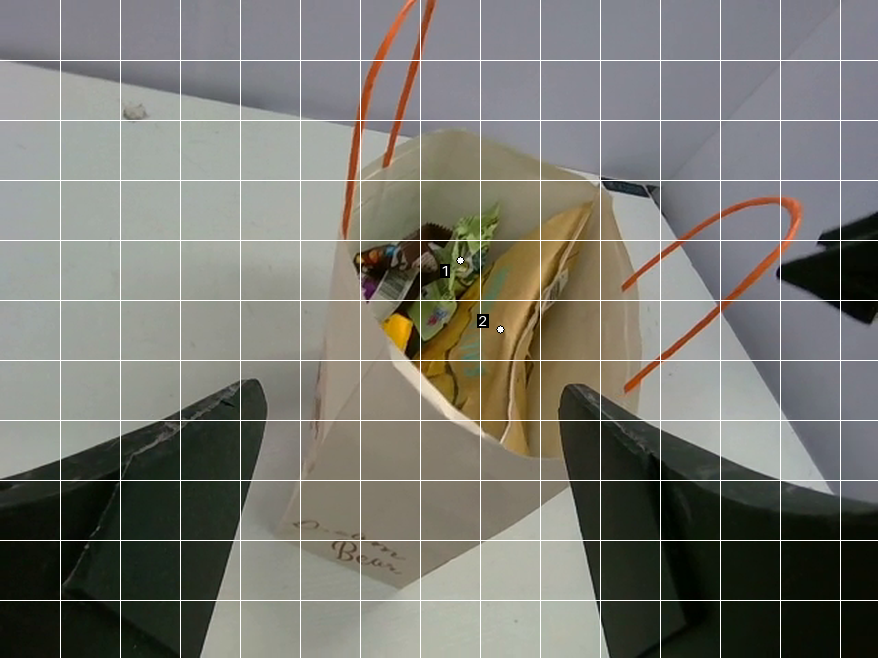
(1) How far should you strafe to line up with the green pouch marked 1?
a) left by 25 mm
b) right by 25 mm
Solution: b) right by 25 mm
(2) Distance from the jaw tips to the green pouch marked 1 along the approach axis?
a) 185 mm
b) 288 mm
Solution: a) 185 mm
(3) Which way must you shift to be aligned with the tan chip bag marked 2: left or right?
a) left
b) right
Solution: b) right
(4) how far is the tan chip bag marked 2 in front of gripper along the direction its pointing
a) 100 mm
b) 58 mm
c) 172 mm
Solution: a) 100 mm
